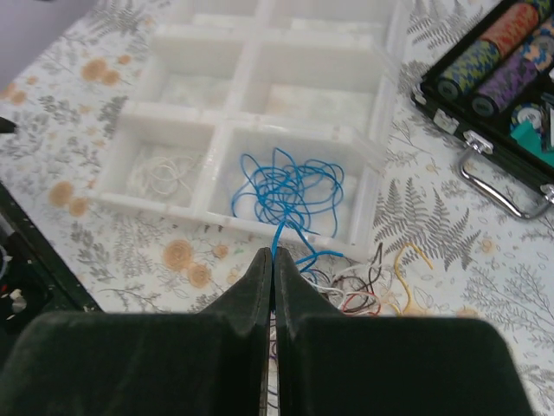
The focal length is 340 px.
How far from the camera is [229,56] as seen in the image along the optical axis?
449mm

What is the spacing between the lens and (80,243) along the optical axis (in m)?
0.461

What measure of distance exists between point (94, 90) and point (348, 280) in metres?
0.491

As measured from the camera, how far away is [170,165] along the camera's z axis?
470 millimetres

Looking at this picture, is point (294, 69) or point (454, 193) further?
point (294, 69)

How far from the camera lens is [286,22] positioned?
0.484m

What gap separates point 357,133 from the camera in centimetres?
35.9

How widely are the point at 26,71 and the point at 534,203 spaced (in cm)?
79.1

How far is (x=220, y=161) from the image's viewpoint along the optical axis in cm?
37.1

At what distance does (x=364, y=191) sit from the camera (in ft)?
1.213

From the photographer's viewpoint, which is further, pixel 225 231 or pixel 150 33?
pixel 150 33

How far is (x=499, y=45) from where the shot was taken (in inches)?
15.47

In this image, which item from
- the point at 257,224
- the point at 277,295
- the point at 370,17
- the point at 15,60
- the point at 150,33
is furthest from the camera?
the point at 15,60

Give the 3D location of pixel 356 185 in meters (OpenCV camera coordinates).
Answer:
(0.096, -0.033, 0.415)

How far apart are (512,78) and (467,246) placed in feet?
0.638

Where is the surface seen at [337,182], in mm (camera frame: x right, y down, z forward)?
(72, -36, 413)

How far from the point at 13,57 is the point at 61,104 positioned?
6.72 inches

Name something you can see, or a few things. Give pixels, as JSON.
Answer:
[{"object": "thin blue cable", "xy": [279, 232]}]
